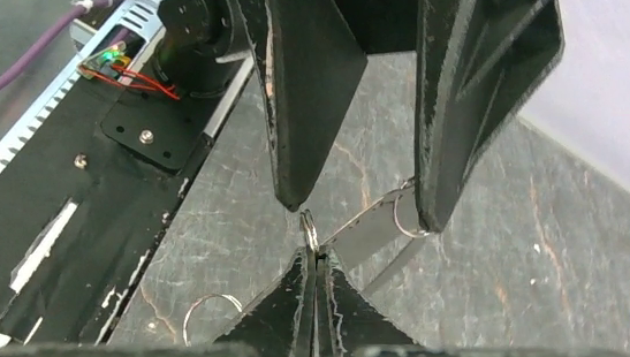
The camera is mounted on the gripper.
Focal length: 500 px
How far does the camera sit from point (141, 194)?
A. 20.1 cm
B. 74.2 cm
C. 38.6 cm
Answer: C.
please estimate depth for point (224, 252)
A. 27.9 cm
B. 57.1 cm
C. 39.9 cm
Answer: C.
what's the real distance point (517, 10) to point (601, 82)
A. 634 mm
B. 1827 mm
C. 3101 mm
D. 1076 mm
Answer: A.
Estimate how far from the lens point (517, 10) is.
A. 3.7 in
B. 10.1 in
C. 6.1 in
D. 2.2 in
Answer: C.
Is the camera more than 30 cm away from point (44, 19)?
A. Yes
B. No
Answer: A.
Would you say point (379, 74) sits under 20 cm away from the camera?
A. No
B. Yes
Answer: A.
